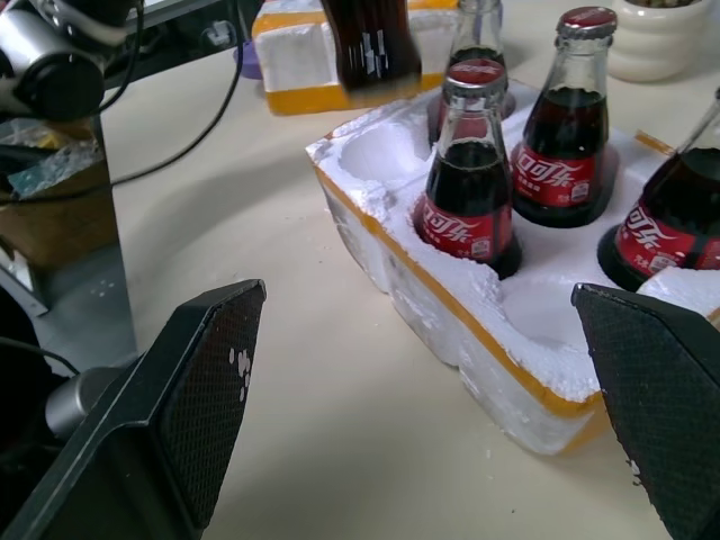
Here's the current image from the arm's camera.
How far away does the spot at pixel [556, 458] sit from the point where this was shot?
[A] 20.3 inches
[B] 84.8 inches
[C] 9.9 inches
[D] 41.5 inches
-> [C] 9.9 inches
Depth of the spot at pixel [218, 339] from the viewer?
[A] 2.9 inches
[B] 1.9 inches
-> [A] 2.9 inches
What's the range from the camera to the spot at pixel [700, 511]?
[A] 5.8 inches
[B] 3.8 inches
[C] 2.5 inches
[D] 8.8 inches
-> [C] 2.5 inches
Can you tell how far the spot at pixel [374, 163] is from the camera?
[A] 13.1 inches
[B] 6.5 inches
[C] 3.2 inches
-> [A] 13.1 inches
